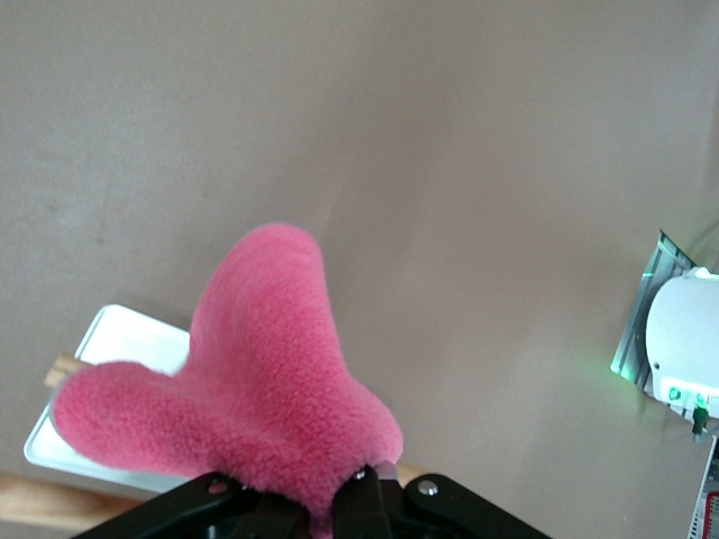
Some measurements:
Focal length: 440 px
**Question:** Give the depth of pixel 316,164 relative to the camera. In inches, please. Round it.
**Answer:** Somewhere near 14 inches.

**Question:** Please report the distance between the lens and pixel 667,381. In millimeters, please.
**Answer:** It's about 521 millimeters away.

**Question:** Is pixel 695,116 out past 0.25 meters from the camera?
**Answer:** yes

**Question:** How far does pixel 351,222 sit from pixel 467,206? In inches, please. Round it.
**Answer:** About 5 inches apart.

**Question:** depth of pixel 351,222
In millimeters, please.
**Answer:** Close to 363 millimeters.

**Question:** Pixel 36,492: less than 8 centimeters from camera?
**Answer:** no

